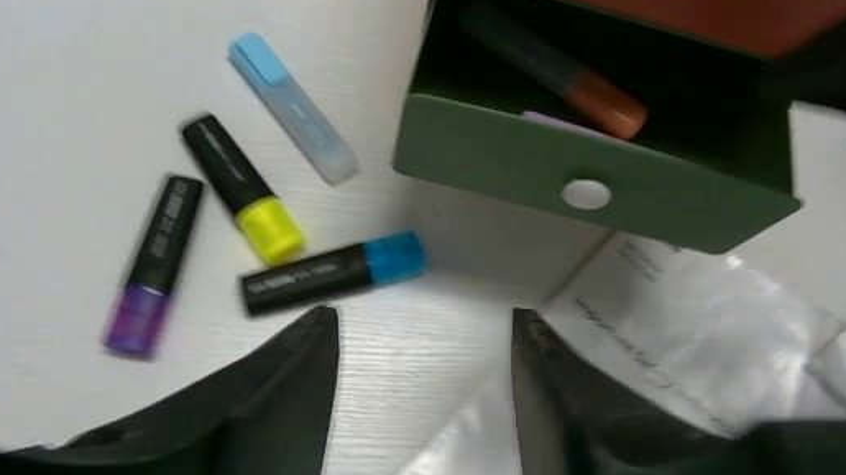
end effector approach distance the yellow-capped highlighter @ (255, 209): 169 mm.
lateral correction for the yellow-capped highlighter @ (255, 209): Left.
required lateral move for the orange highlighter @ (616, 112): Right.
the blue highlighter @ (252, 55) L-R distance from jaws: Left: 120 mm.
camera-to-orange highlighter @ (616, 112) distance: 345 mm.
